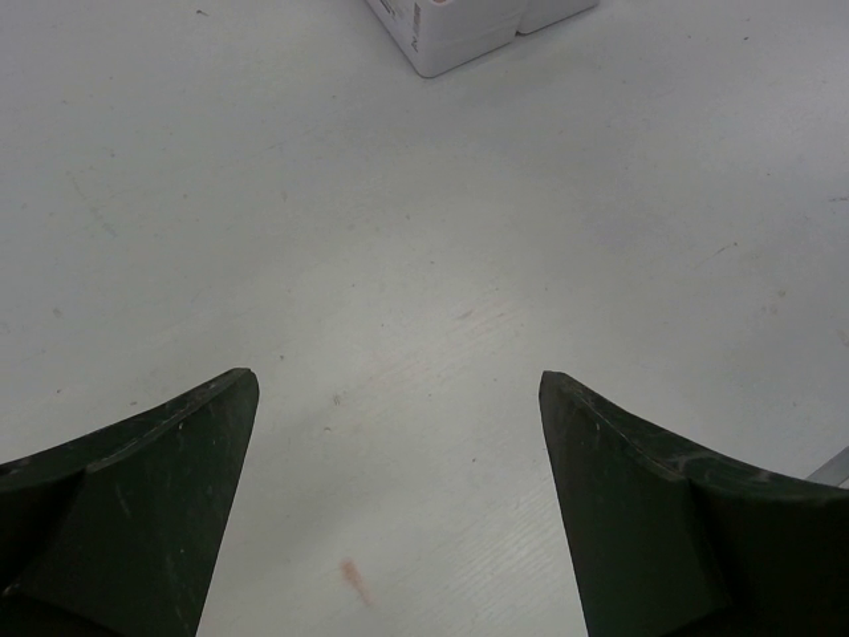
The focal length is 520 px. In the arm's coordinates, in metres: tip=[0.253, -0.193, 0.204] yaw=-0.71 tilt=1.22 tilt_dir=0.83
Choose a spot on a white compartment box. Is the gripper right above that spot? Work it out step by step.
White compartment box: pixel (441, 33)
Where the gripper would land: (379, 449)
Error right in the picture ≈ 0.033 m
Error up in the picture ≈ 0.282 m
Picture right, in the arm's axes = (cos(yaw), sin(yaw)) = (cos(-0.71), sin(-0.71)) = (0.758, -0.652)
Picture up, in the arm's axes = (-sin(yaw), cos(yaw)) = (0.652, 0.758)
Move = error right × picture right + error up × picture up = 0.033 × (0.758, -0.652) + 0.282 × (0.652, 0.758) = (0.209, 0.192) m
Goal = tip + move = (0.253, -0.193) + (0.209, 0.192) = (0.462, -0.001) m
Distance to move = √(0.209² + 0.192²) = 0.284 m
Lined up (within 0.02 m)? 0.284 ≥ 0.02, so no
